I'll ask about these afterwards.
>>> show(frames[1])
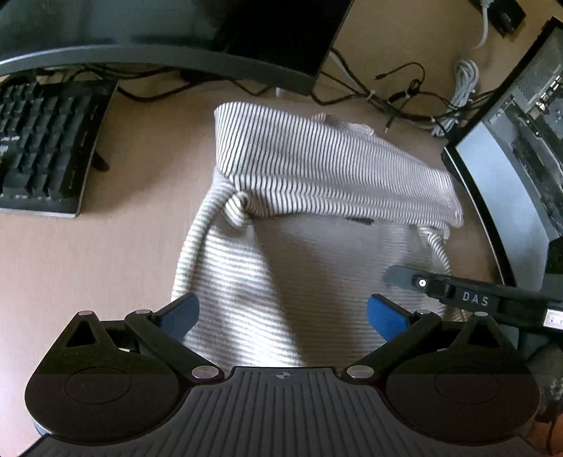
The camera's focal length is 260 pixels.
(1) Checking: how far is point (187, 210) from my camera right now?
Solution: About 0.207 meters.
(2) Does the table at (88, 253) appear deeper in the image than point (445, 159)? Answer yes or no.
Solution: No
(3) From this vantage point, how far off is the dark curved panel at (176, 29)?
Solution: Maybe 0.137 meters.
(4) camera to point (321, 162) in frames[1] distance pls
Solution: I'd estimate 0.257 meters.
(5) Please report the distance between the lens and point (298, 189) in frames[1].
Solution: Estimated at 0.209 meters.
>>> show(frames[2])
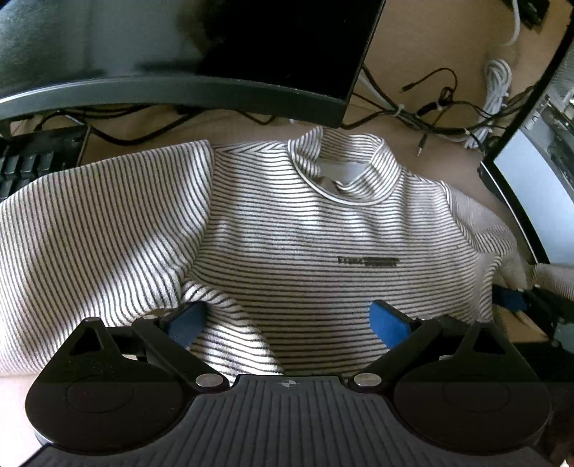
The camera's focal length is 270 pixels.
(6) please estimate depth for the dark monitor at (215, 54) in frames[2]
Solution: I'd estimate 0.109 meters.
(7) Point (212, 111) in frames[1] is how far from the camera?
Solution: I'd say 0.278 meters.
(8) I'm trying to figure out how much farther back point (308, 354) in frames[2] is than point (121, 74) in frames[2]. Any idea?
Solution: Estimated 0.045 meters.
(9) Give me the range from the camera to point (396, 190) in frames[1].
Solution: I'd estimate 0.269 meters.
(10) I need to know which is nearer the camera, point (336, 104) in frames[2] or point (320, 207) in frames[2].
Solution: point (336, 104) in frames[2]
